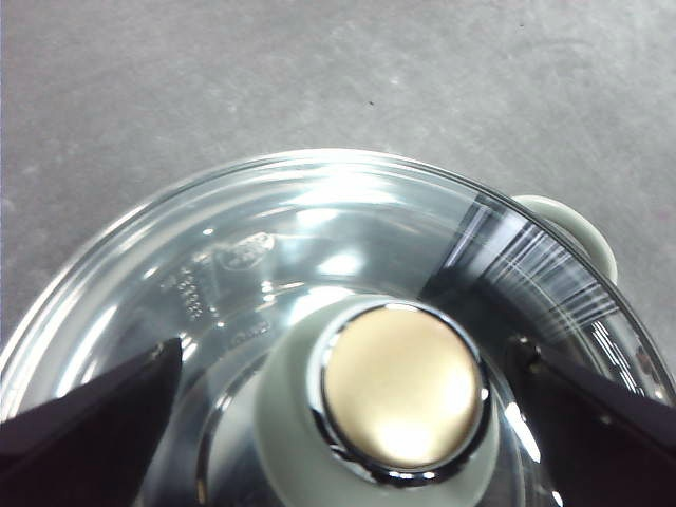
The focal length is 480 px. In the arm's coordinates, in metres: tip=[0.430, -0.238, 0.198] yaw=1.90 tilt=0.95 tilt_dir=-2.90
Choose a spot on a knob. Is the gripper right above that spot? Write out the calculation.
Knob: pixel (401, 391)
Going straight down, the gripper lands at: (345, 350)
Error right in the picture ≈ 0.013 m
Error up in the picture ≈ -0.014 m
Picture right, in the arm's axes = (cos(yaw), sin(yaw)) = (cos(1.90), sin(1.90)) = (-0.323, 0.946)
Picture up, in the arm's axes = (-sin(yaw), cos(yaw)) = (-0.946, -0.323)
Move = error right · picture right + error up · picture up = 0.013 · (-0.323, 0.946) + (-0.014) · (-0.946, -0.323) = (0.009, 0.017) m
New position = tip + move = (0.430, -0.238) + (0.009, 0.017) = (0.439, -0.221) m
Length of the move = √(0.009² + 0.017²) = 0.019 m
Lined up (within 0.02 m)? 0.019 < 0.02, so yes
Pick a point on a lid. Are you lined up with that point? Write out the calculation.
Lid: pixel (265, 255)
Going straight down, the gripper lands at: (345, 350)
Error right in the picture ≈ -0.030 m
Error up in the picture ≈ 0.075 m
Picture right, in the arm's axes = (cos(yaw), sin(yaw)) = (cos(1.90), sin(1.90)) = (-0.323, 0.946)
Picture up, in the arm's axes = (-sin(yaw), cos(yaw)) = (-0.946, -0.323)
Move = error right · picture right + error up · picture up = -0.030 · (-0.323, 0.946) + 0.075 · (-0.946, -0.323) = (-0.061, -0.053) m
New position = tip + move = (0.430, -0.238) + (-0.061, -0.053) = (0.369, -0.291) m
Length of the move = √((-0.061)² + (-0.053)²) = 0.081 m
Lined up (within 0.02 m)? 0.081 ≥ 0.02, so no
